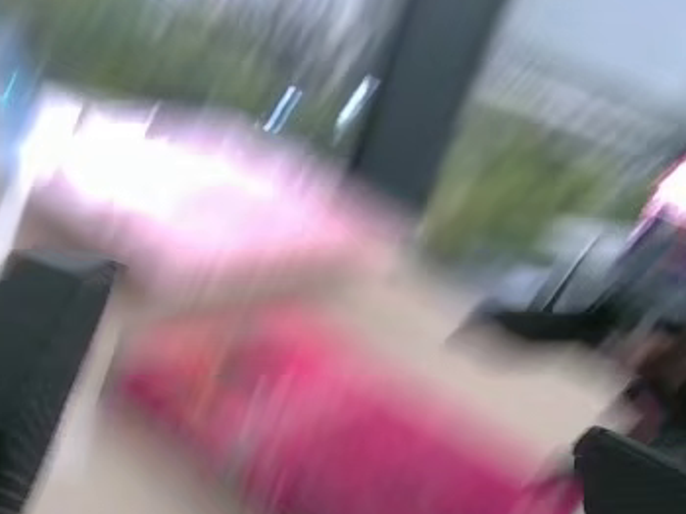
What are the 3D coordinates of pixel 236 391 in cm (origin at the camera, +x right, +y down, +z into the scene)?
(-4.5, 5.7, 32.2)

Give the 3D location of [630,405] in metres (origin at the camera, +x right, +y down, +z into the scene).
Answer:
(0.116, 0.060, 0.314)

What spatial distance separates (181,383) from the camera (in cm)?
33.1

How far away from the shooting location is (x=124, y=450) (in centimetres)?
30.6

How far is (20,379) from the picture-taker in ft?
0.21

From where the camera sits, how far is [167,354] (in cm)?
35.0

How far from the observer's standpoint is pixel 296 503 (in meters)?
0.29

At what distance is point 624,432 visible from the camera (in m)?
0.31

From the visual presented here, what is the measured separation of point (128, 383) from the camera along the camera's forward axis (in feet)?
1.11

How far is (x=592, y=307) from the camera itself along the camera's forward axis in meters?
0.32

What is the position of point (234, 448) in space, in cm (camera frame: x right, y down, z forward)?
(-4.5, 7.9, 30.9)

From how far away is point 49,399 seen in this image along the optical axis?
7.0 cm
